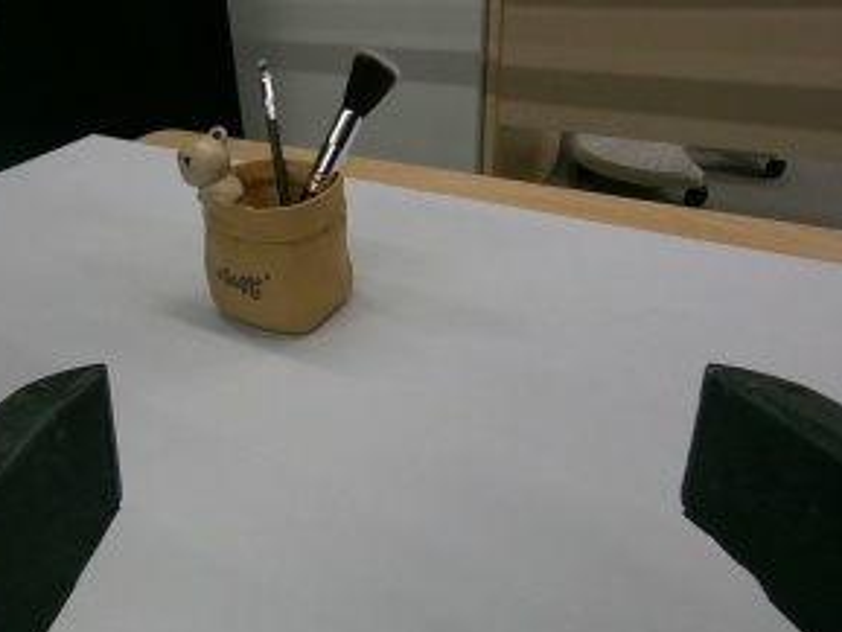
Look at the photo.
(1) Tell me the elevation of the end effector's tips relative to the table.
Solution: 12.8 cm
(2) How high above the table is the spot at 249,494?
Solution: 0.0 cm
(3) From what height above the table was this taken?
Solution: 20.0 cm
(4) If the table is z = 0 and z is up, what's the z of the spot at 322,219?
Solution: 6.4 cm
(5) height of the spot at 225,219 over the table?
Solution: 6.8 cm
